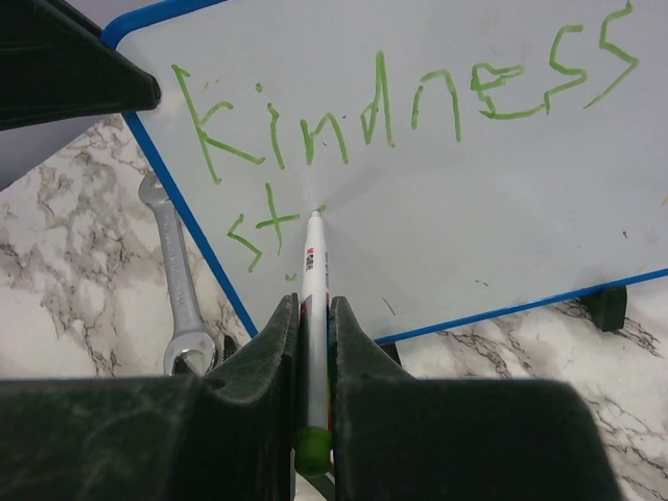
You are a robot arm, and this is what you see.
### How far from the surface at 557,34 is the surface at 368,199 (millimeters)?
Roughly 105 mm in a straight line.

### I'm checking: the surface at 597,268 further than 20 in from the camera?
nope

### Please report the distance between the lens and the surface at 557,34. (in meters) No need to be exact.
Close to 0.17 m.

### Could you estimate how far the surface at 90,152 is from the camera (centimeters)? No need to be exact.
The depth is 45 cm.

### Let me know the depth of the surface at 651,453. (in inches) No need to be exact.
Depth: 9 in.

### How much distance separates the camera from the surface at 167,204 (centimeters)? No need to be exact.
38 cm, roughly.

